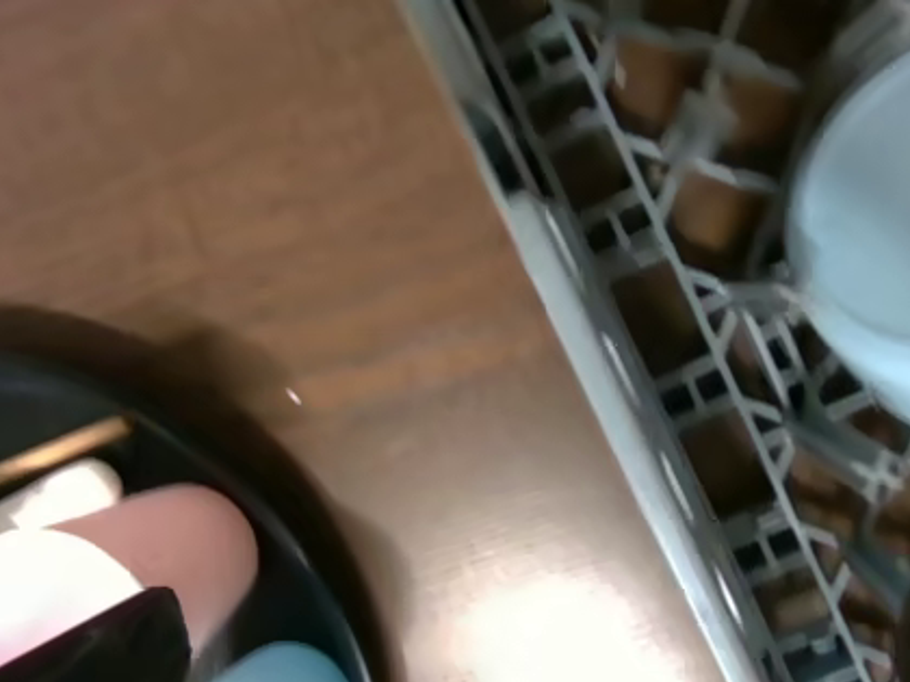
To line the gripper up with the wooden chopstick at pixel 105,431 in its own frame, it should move 7.1in to the left and 2.6in down.
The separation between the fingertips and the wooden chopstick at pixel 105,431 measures 10.5in.
